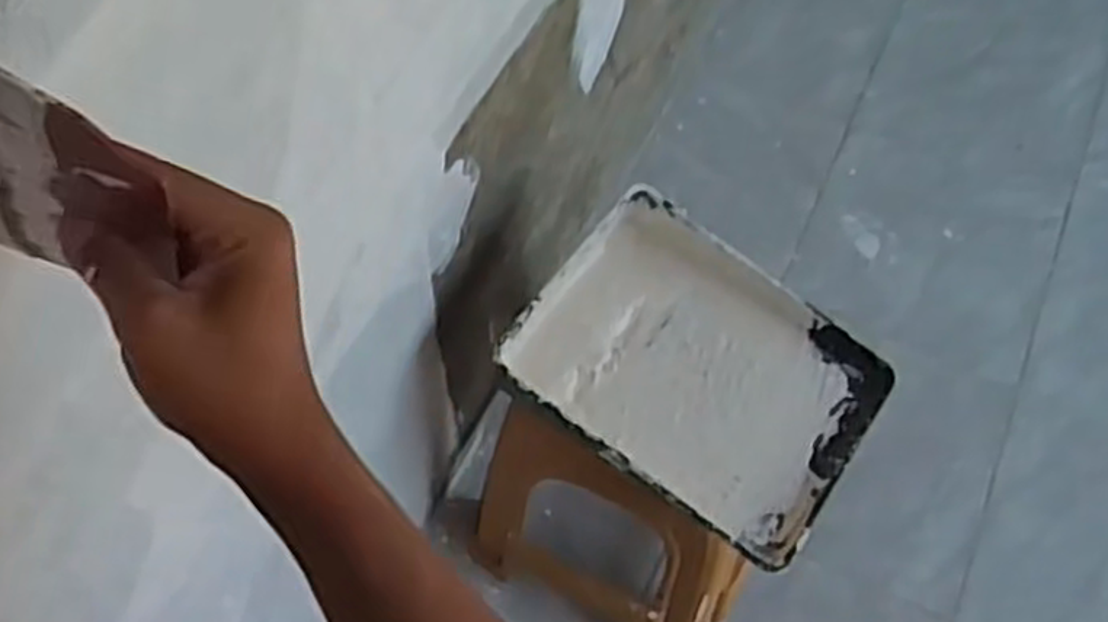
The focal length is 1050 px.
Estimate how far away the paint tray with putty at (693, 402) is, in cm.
110.0
